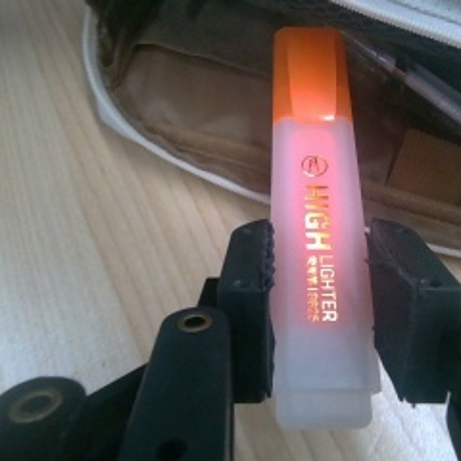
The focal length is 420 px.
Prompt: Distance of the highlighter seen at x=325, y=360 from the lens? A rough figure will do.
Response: 8 centimeters

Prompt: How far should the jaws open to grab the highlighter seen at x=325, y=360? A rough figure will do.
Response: 2 centimeters

